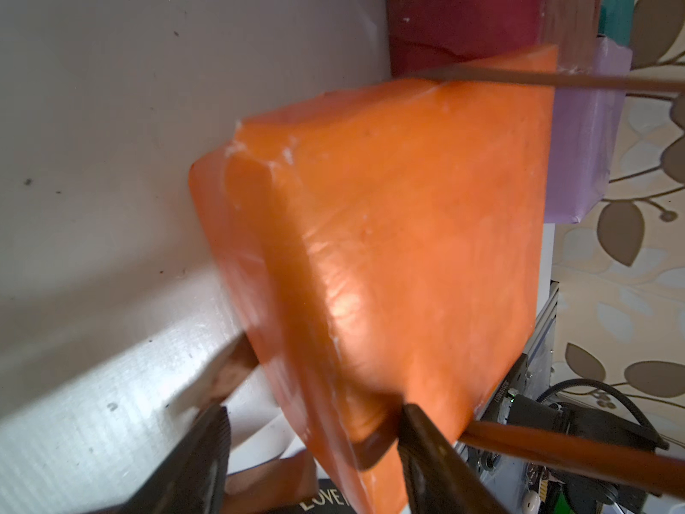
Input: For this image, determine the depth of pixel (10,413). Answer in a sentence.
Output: The z-distance from the camera to pixel (10,413) is 82 mm.
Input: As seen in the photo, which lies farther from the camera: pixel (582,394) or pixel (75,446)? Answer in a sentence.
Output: In terms of distance to the camera, between pixel (582,394) and pixel (75,446) the larger belongs to pixel (582,394).
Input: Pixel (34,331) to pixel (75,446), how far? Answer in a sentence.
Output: Measured point to point, pixel (34,331) and pixel (75,446) are 44 mm apart.
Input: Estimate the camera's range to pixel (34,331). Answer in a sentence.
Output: Along the camera's viewing axis, pixel (34,331) is 83 mm out.
